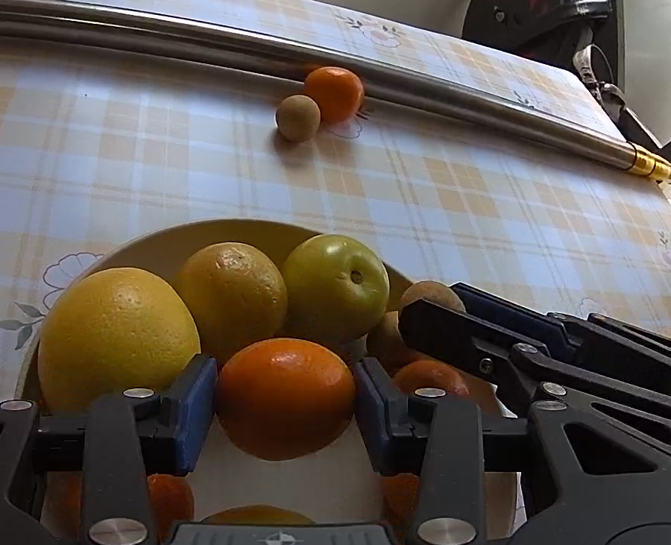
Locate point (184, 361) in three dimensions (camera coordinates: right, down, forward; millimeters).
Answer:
(-47, 28, 168)

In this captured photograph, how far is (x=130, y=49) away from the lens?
1.026 feet

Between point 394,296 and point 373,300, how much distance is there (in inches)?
1.16

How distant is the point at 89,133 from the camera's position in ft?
0.889

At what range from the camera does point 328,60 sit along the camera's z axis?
1.174 feet

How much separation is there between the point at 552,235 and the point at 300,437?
31.5cm

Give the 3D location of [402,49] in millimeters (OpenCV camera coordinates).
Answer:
(63, -200, 475)

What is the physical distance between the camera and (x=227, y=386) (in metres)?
0.131

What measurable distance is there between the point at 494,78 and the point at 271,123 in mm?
292

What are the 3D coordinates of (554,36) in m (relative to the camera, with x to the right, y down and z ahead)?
(0.510, -0.522, 1.119)

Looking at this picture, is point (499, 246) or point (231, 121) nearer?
point (231, 121)

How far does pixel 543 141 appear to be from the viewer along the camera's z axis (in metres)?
0.454

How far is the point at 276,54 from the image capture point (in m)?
0.345

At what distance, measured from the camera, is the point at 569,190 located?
440 millimetres

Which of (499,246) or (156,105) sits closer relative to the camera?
(156,105)

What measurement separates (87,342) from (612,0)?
1235 mm

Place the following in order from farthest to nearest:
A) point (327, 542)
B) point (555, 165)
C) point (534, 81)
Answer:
point (534, 81) → point (555, 165) → point (327, 542)

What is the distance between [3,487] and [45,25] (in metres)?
0.314

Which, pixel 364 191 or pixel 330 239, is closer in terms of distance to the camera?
pixel 330 239

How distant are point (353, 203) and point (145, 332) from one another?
0.603ft

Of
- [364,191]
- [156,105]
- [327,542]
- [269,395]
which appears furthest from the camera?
[364,191]

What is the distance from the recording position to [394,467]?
0.102 meters

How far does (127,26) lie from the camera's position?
0.305 m
